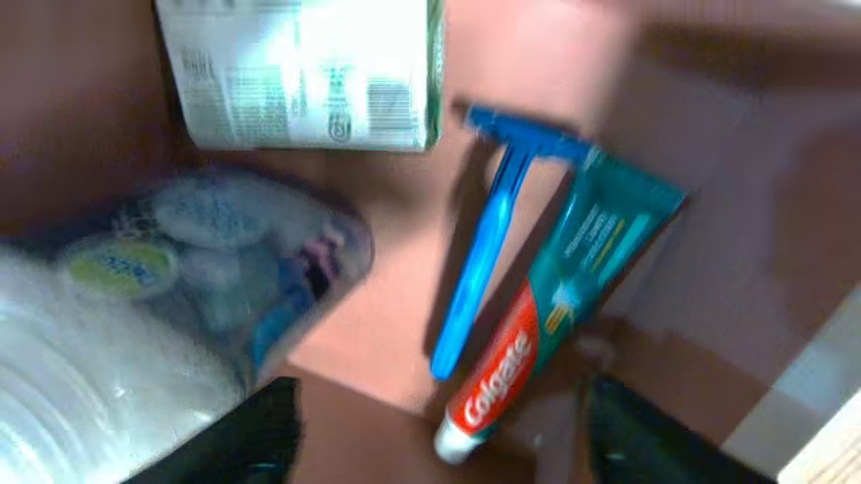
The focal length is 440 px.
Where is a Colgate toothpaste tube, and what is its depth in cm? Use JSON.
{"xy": [623, 203], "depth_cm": 14.5}
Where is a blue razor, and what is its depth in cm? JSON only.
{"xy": [533, 140], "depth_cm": 14.0}
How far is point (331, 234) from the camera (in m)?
0.158
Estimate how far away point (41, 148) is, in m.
0.118
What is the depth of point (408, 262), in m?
0.182
